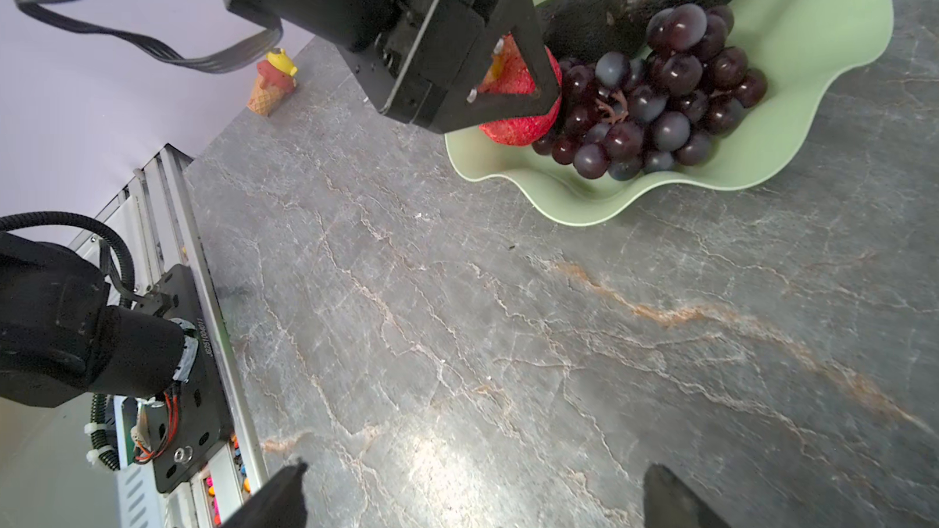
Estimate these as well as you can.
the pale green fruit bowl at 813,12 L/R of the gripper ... Right
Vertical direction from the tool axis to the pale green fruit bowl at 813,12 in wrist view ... Up
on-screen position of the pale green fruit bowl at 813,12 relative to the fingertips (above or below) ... Above
